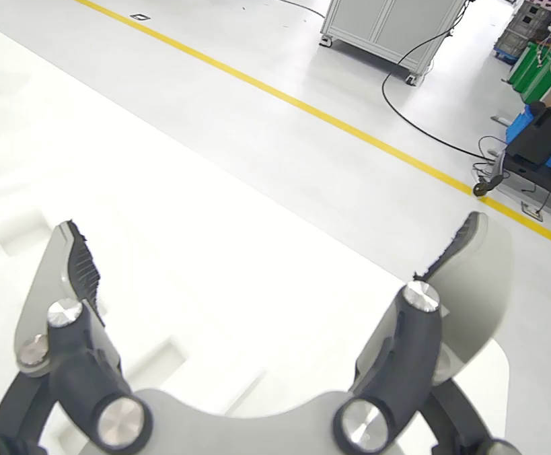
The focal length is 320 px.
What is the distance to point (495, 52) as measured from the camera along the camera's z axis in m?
4.520

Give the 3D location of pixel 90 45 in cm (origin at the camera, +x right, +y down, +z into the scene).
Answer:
(-119.8, -116.2, 189.3)

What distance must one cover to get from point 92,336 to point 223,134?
5.178ft

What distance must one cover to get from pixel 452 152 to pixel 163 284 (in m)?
2.198

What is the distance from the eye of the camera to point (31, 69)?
1.572 ft

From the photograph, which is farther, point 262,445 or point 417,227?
point 417,227

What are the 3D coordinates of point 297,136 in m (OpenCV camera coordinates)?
(0.101, -0.476, 1.705)

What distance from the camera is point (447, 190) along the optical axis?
174.2 centimetres

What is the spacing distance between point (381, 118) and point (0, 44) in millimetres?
2032

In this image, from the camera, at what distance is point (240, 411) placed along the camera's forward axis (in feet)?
0.892

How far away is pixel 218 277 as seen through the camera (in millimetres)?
340

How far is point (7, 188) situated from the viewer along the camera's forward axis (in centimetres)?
29.7

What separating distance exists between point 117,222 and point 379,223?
1.256 m

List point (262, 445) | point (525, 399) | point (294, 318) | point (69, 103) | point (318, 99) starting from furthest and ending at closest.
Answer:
1. point (318, 99)
2. point (525, 399)
3. point (69, 103)
4. point (294, 318)
5. point (262, 445)

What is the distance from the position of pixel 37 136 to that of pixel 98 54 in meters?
1.892

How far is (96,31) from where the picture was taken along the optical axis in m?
2.050

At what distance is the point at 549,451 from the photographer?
3.173 ft

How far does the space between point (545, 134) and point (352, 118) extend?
1059 mm

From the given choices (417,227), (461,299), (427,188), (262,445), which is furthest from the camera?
(427,188)

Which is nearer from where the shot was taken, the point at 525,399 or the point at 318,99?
the point at 525,399

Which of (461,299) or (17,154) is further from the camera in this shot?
(17,154)

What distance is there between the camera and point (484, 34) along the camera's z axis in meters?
5.197

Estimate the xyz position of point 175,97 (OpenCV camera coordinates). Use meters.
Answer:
(-0.562, -0.705, 1.687)
